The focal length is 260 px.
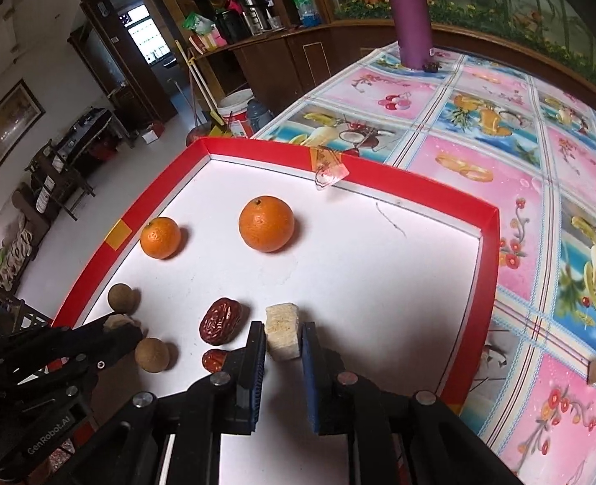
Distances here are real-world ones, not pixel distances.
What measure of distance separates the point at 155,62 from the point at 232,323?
5308 mm

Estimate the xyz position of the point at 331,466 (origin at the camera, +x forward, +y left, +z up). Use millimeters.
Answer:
(84, -18, -101)

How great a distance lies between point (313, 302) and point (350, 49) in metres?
1.39

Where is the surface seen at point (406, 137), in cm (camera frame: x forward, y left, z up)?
(21.6, -10.4, 10.0)

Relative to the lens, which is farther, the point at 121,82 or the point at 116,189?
the point at 121,82

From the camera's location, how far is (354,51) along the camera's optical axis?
1.03 metres

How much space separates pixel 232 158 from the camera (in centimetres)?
22.7

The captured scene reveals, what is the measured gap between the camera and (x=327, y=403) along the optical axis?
0.227 feet

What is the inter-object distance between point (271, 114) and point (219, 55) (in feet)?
2.50

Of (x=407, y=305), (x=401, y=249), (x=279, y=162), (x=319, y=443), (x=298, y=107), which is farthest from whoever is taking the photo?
(x=298, y=107)

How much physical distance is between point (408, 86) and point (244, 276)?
0.33 meters

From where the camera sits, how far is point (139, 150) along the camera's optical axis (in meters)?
2.60

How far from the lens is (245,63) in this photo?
1.27 meters

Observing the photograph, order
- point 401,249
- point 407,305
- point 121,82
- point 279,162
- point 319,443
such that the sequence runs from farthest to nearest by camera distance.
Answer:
point 121,82 → point 279,162 → point 401,249 → point 407,305 → point 319,443

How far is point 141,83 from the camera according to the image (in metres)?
2.42

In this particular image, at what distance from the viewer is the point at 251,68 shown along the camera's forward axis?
129.3 centimetres

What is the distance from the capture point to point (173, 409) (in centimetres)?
6.1

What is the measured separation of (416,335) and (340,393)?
0.210 feet

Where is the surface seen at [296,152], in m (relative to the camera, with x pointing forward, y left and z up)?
(0.186, 0.001, 0.068)

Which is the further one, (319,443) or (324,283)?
(324,283)

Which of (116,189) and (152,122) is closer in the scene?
(116,189)

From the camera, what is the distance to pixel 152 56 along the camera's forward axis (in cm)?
344.6

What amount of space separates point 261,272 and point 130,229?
13.7 cm
